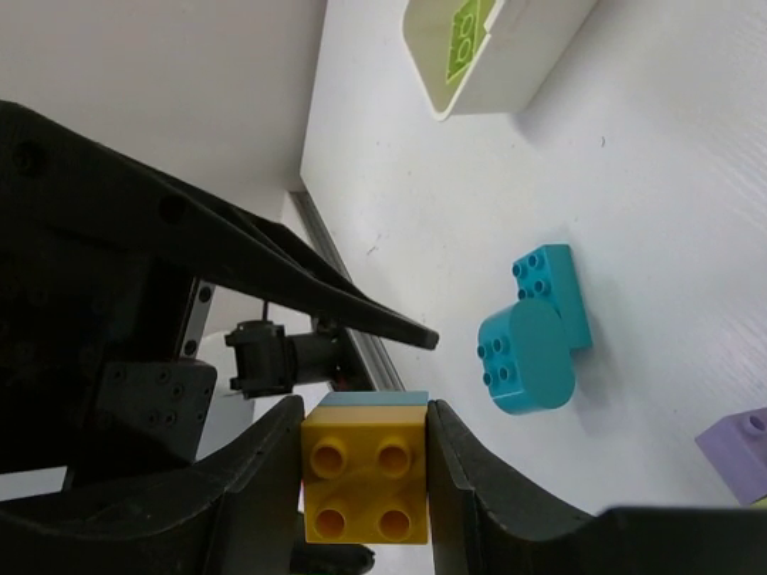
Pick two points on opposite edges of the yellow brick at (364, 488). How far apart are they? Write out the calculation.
Physical size ≈ 3.4 cm
Opposite edges: (364, 406), (364, 543)
Apparent size = 543 - 406 = 137 px
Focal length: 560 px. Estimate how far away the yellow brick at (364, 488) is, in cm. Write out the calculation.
Depth = focal length · physical size / apparent size = 560 · 3.4 / 137 = 13.9 cm
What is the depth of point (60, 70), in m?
0.620
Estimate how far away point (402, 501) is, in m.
0.135
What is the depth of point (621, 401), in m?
0.309
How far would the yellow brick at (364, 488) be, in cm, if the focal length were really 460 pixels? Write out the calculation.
Depth = focal length · physical size / apparent size = 460 · 3.4 / 137 = 11.4 cm
